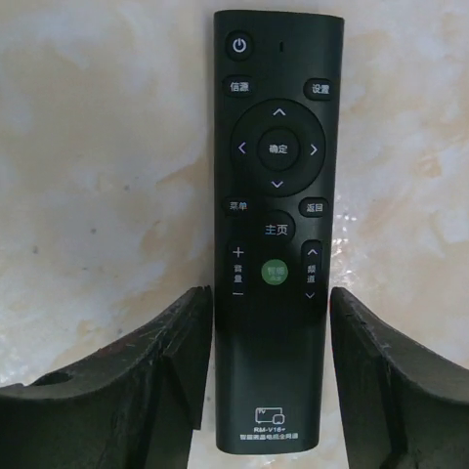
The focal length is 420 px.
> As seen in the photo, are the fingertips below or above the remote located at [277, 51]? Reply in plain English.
The fingertips appear below the remote located at [277, 51] in the photo.
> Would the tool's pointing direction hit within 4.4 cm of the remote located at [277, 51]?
Nope.
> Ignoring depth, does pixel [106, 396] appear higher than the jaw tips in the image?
Nope.
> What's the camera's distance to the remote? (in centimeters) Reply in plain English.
It's roughly 12 cm from the lens.
